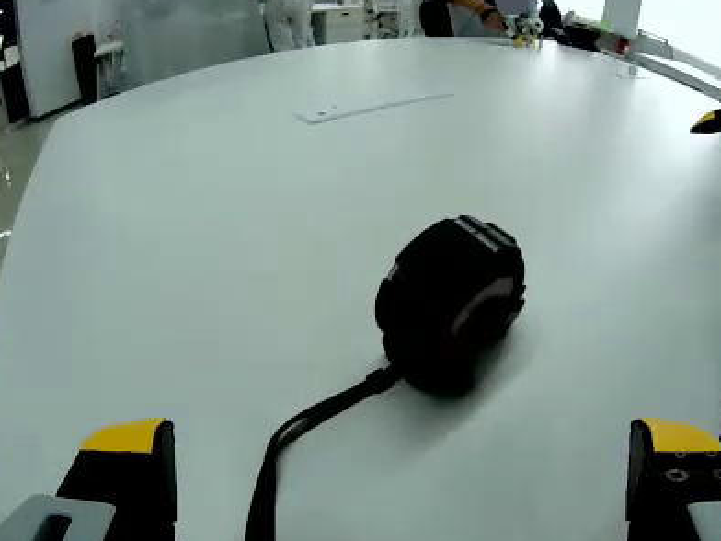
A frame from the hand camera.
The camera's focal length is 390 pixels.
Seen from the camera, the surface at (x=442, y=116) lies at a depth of 57.5 cm.
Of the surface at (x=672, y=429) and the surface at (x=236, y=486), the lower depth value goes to the surface at (x=672, y=429).
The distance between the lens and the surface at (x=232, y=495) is 17.5 cm.
